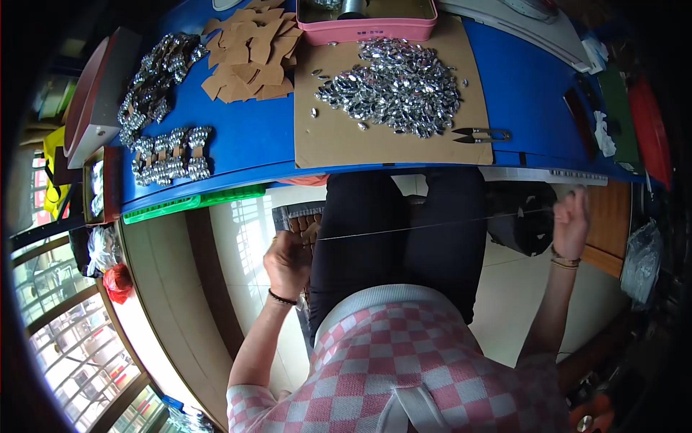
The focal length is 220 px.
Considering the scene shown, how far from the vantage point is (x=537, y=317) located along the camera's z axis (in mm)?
250

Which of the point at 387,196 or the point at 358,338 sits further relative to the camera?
the point at 387,196

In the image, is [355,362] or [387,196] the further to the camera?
[387,196]

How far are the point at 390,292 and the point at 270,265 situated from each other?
19.5cm

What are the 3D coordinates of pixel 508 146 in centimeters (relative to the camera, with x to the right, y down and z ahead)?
(24.9, -12.5, 26.5)

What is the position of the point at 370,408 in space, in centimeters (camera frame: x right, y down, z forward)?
(1.9, 17.0, 15.3)

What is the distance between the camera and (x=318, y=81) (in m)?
0.265

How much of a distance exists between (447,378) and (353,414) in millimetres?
96

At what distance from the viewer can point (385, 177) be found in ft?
1.512

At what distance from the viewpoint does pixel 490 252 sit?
0.864 metres

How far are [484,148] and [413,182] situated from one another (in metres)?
0.602

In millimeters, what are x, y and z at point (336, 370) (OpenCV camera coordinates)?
(-14, 150, 194)

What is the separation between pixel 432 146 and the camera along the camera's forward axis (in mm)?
275

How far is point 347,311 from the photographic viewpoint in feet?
1.172

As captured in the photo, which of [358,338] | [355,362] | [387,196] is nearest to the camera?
[355,362]

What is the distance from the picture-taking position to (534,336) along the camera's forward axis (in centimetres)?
23.4

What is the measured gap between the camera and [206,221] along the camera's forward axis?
1.016 metres

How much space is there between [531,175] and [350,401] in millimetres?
633

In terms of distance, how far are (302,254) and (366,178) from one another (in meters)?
0.190

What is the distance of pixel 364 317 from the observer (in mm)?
314

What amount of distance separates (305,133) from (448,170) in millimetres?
312

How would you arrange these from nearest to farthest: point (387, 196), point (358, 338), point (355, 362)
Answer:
point (355, 362) < point (358, 338) < point (387, 196)
